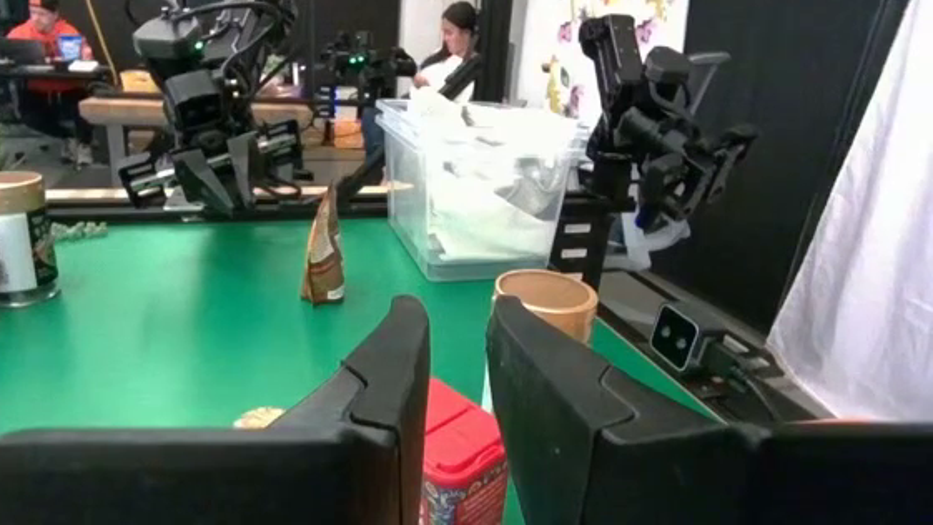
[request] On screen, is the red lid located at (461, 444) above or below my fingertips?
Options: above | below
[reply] below
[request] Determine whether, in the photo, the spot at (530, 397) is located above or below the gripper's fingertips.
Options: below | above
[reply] below
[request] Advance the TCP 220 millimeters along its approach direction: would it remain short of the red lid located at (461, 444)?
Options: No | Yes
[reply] No
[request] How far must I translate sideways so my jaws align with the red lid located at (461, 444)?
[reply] 14 millimeters to the right
